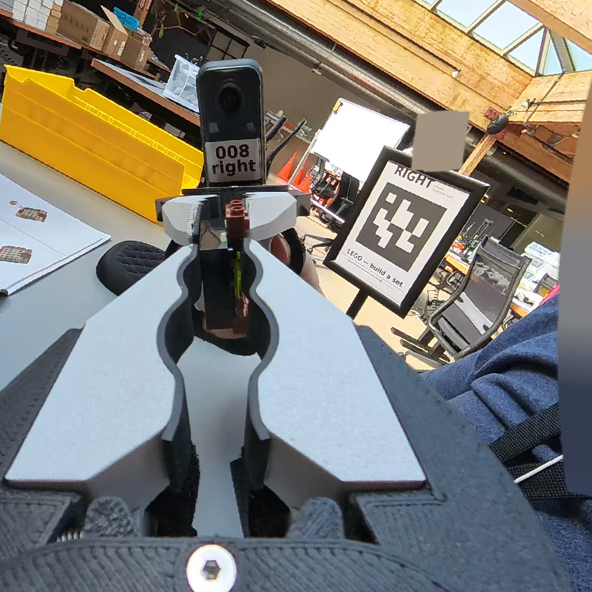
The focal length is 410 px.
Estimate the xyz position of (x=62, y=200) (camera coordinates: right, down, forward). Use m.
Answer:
(-0.305, -0.124, 0.489)

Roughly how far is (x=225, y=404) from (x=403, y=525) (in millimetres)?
301

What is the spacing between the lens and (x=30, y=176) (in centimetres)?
49.6

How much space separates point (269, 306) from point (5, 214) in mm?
420

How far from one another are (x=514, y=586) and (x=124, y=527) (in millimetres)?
51

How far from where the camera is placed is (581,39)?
169.60 inches

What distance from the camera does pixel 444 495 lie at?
0.222 feet

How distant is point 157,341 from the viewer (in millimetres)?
87

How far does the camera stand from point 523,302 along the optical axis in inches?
120.22

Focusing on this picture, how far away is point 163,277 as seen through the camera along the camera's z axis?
0.108m

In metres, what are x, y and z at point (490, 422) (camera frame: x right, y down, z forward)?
(0.118, 0.079, 0.288)

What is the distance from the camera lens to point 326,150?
4.373m

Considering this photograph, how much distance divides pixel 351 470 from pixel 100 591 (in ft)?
0.127

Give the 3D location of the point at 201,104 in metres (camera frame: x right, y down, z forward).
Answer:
(-0.065, -0.130, 0.269)

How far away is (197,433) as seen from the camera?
0.299 meters

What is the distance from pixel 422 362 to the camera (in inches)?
126.63
